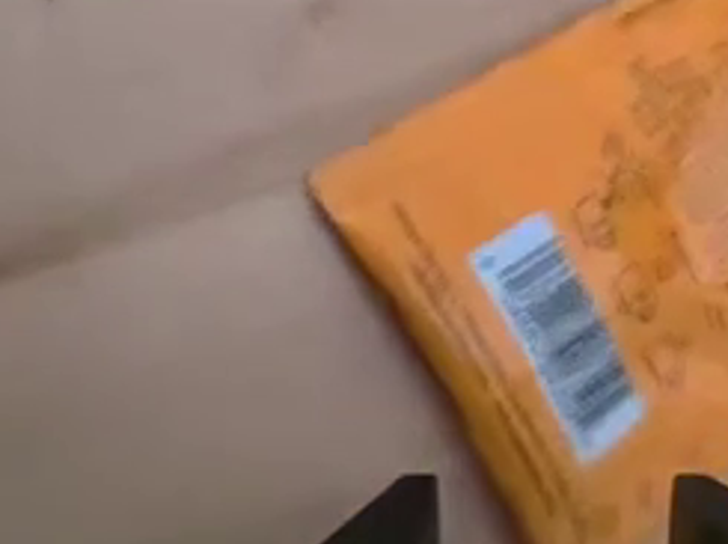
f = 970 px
Input: Which is smaller in real life, the large orange sachet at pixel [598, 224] or the barcode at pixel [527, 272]?
Output: the barcode
Input: Which horizontal direction must the barcode itself travel to be centred in the picture?
Output: left
Input: Considering the location of the large orange sachet at pixel [598, 224], what displacement along the camera's left/right, up/down and forward/back would the barcode at pixel [527, 272] need to reach it? Report lengths in centimetres. Round it.
Output: 1 centimeter to the right, 1 centimeter up, 1 centimeter forward
